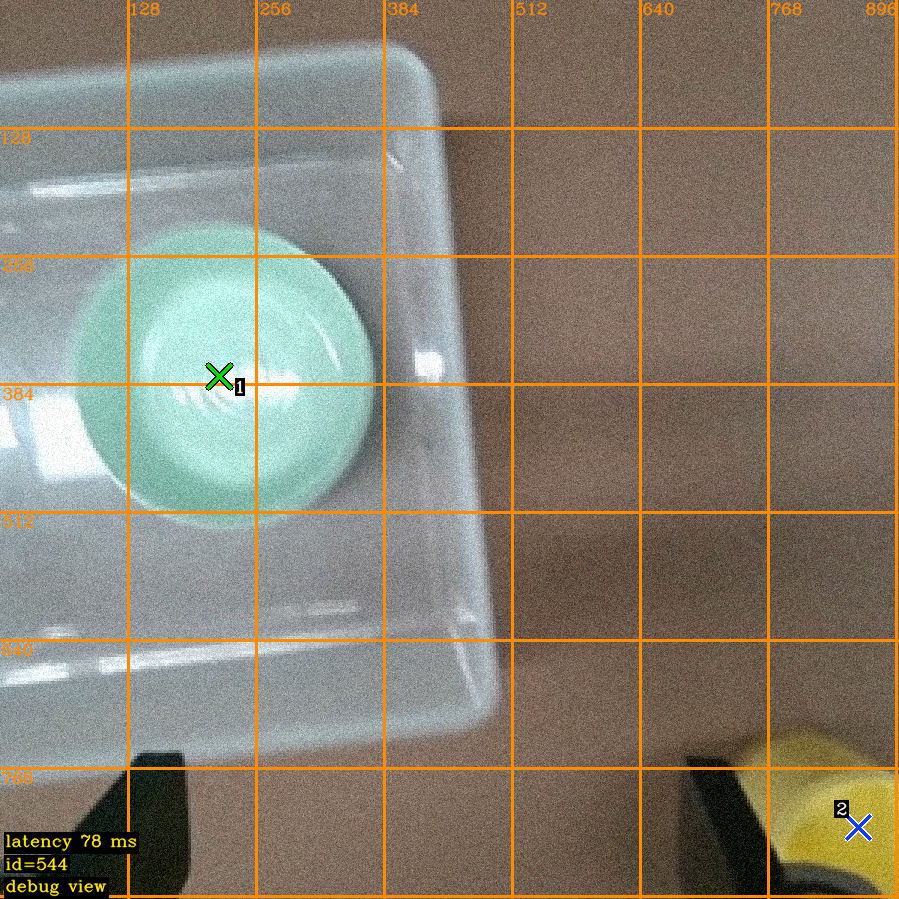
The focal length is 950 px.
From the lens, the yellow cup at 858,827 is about 0.409 m away.
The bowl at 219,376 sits 0.422 m from the camera.
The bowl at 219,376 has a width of 0.126 m.
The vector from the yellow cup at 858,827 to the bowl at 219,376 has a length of 0.342 m.
